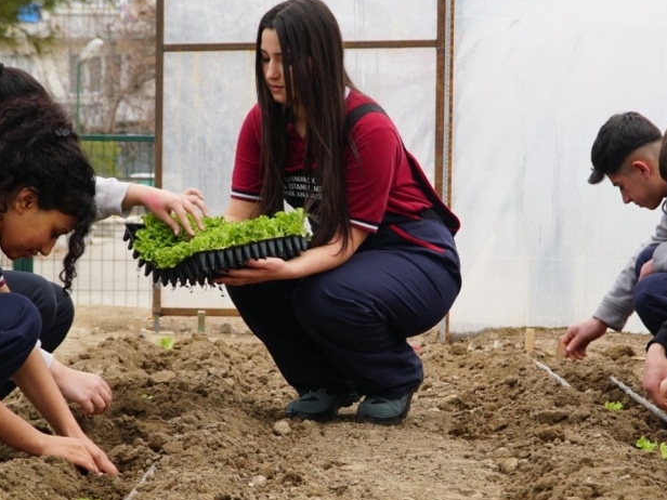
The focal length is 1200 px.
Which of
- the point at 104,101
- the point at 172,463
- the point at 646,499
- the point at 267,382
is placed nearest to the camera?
the point at 646,499

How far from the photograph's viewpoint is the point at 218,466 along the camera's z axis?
3.61 metres

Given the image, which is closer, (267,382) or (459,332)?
(267,382)

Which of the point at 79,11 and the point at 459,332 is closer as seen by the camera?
the point at 459,332

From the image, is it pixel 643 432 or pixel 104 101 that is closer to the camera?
pixel 643 432

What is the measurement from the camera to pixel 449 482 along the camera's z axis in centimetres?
366

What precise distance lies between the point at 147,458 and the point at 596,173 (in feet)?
7.63

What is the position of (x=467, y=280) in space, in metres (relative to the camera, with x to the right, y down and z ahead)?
(0.83, 0.19, 7.45)

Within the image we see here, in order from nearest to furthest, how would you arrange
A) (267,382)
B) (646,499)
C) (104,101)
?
(646,499) < (267,382) < (104,101)

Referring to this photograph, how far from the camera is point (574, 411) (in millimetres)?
4395

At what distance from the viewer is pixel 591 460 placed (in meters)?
3.55

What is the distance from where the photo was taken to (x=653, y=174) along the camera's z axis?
15.6ft

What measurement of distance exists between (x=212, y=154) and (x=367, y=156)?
355cm

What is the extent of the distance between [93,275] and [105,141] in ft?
4.92

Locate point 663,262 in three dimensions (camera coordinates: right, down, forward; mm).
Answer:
(1361, 51, 4941)

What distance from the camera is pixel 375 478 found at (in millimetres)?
3661

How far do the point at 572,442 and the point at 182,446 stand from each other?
128 cm

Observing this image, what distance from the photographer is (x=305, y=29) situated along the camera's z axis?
14.0 ft

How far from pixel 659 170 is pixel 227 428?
5.73 ft

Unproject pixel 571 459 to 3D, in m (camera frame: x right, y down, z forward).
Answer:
(0.72, 0.64, 3.63)

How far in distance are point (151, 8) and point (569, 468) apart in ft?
91.4

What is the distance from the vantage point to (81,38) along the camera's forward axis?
113 feet

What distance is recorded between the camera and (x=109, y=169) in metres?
14.1
